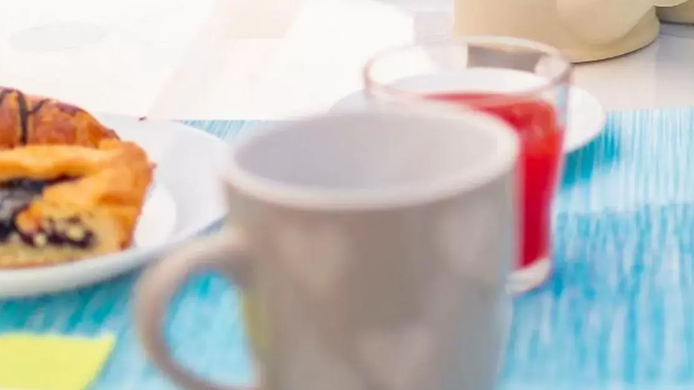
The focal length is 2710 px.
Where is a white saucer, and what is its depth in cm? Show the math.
Location: (489, 81)
Edge pixels: (342, 96), (604, 115)
Apparent size = sqrt((604 - 342)^2 + (115 - 96)^2) = 263 px
Real size: about 12.1 cm
Depth = focal length * real size / apparent size = 2710 * 12.1 / 263 = 124.7 cm
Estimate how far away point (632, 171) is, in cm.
122.8
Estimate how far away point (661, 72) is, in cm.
136.0
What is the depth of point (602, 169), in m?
1.230
